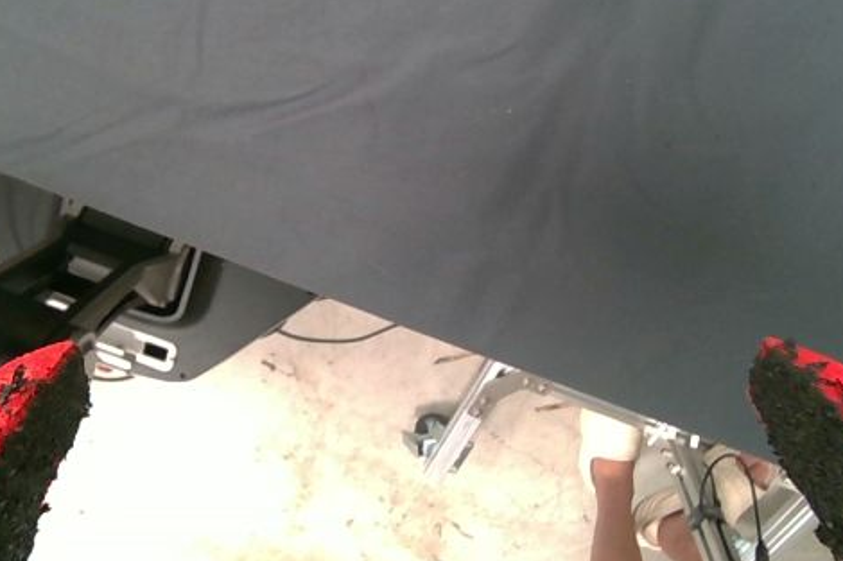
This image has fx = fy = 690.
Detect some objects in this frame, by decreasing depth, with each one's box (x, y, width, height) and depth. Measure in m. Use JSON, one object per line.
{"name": "white shoe", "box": [579, 409, 63, 79], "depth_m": 1.496}
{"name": "white shoe", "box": [633, 488, 50, 62], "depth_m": 1.390}

